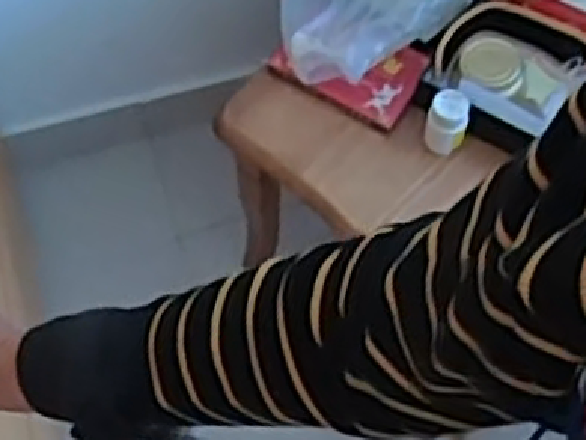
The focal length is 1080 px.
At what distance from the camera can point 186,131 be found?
63.15 inches

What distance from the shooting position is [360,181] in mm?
1114

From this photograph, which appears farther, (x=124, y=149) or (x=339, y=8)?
(x=124, y=149)

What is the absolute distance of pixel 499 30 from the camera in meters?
1.152

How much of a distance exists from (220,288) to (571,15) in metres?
0.756

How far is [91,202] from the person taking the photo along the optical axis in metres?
1.627

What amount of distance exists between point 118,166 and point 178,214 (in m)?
0.194

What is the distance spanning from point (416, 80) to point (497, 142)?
0.108 metres

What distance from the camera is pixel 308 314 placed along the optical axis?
1.460ft

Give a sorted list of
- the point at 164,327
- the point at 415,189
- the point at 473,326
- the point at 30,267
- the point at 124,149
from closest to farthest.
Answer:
1. the point at 473,326
2. the point at 164,327
3. the point at 415,189
4. the point at 30,267
5. the point at 124,149

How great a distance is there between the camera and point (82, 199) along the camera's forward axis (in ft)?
5.315

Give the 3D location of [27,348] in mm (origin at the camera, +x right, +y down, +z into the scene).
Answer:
(-131, 64, 531)

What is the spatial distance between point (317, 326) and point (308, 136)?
0.706 metres

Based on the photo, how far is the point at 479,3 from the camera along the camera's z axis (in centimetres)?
115.4

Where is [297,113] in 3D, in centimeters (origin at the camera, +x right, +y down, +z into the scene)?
(0.5, -11.3, 114.2)

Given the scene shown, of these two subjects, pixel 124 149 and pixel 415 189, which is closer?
pixel 415 189

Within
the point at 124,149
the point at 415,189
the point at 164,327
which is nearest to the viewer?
the point at 164,327

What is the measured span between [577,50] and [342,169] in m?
0.278

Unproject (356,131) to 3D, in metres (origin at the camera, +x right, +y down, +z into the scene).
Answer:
(0.067, -0.093, 1.136)

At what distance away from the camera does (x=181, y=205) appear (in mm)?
1479

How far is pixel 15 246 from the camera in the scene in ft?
4.680

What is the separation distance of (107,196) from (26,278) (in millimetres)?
227

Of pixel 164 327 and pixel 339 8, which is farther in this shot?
pixel 339 8
